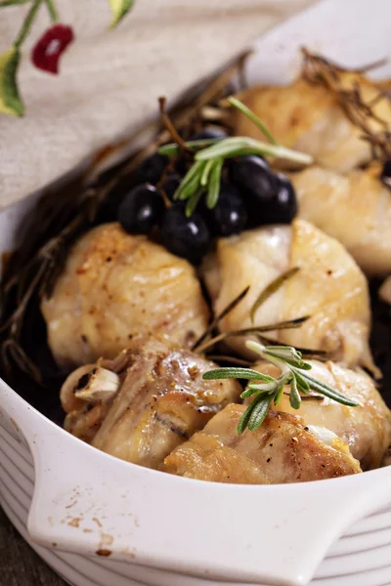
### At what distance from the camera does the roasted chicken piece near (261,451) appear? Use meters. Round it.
0.43 meters

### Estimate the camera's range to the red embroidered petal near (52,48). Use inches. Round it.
22 inches

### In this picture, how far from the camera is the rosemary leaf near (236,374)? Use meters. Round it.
0.43 meters

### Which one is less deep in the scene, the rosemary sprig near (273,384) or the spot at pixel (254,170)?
The rosemary sprig near (273,384)

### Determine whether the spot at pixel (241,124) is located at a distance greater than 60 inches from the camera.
No

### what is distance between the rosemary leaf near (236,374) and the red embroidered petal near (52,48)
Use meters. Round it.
0.22 meters

